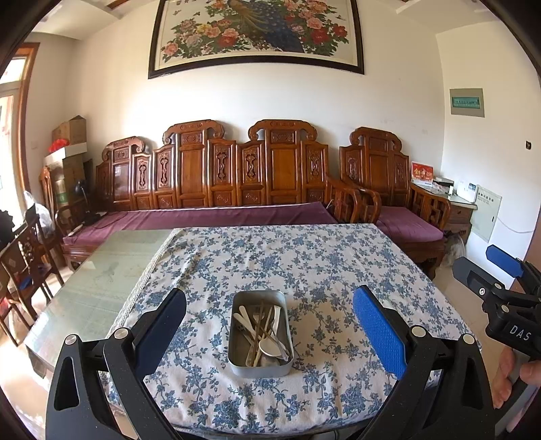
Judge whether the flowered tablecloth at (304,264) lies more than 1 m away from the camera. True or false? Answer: false
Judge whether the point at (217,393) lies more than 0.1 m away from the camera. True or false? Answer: true
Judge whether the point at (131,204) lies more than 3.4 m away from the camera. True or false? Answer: false
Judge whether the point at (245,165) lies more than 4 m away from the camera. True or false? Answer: false
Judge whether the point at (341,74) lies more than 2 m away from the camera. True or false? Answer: false
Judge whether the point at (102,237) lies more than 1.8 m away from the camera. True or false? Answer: false
